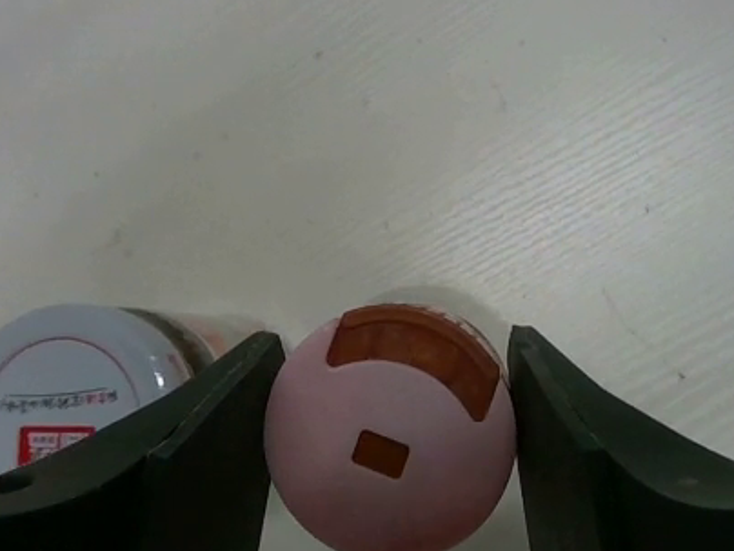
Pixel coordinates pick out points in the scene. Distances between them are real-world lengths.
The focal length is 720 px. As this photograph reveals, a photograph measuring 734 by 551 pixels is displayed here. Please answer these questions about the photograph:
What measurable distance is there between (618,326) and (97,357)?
6.41 inches

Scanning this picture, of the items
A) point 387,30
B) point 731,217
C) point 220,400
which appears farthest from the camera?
point 387,30

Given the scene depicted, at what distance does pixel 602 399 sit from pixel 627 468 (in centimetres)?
2.5

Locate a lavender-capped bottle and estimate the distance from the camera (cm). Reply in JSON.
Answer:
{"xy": [62, 390], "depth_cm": 17.8}

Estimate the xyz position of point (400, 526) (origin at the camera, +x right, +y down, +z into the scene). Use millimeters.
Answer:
(6, 42, 120)

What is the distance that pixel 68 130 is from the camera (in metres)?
0.296

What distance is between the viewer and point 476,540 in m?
0.243

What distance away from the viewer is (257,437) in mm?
131

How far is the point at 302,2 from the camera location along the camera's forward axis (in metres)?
0.279

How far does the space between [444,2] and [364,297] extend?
0.377 feet

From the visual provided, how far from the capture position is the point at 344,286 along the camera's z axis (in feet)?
0.862

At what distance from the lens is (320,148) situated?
27.1 cm

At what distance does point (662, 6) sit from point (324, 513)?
0.711 feet

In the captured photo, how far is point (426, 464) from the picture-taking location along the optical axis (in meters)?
0.119

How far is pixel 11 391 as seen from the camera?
0.181 metres

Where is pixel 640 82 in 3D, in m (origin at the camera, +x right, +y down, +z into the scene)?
(0.097, -0.069, 0.246)

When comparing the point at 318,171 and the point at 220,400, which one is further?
the point at 318,171

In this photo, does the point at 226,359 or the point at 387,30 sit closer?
the point at 226,359
